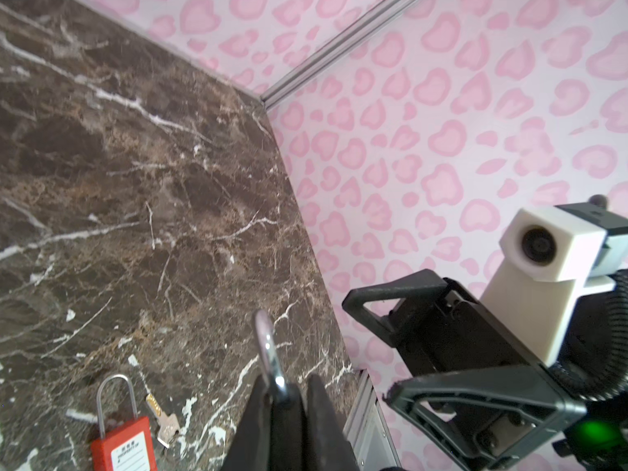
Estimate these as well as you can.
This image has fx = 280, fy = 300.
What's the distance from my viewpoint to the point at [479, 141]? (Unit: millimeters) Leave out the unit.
606
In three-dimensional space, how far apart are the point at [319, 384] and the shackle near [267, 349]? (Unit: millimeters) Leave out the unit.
23
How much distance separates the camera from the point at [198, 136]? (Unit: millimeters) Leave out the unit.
432
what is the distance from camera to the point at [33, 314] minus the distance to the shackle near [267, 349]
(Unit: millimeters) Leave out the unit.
117
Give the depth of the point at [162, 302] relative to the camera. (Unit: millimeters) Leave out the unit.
293
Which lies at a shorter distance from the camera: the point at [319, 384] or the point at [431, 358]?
point at [319, 384]
